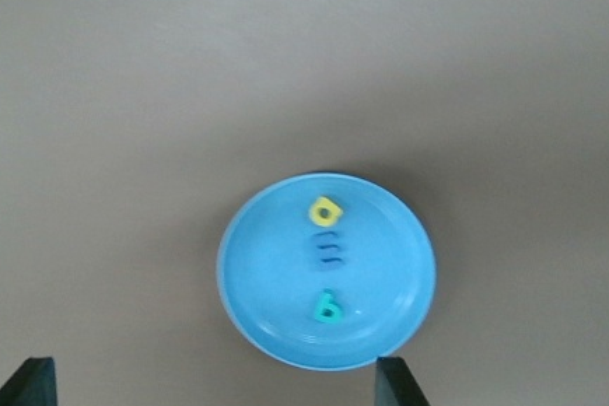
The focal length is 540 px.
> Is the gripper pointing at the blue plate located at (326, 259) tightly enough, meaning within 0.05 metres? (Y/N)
N
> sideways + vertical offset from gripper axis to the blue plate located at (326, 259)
right 0.080 metres, down 0.058 metres
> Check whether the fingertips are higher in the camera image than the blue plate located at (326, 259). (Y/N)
N
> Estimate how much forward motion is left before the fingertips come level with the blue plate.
around 0.345 metres
